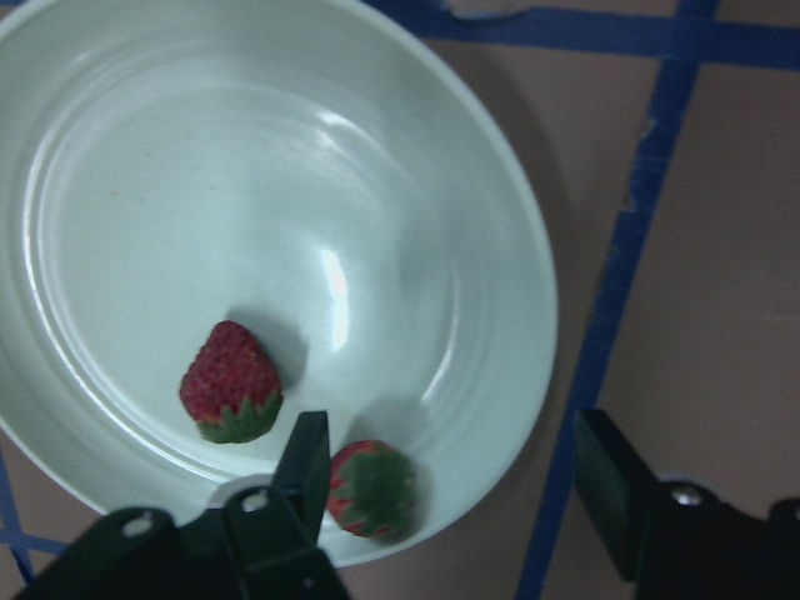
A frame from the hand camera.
Right now, the plate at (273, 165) is 9.4cm from the gripper tips.
The distance separating the strawberry at (231, 394) from the fingertips is 7.3cm.
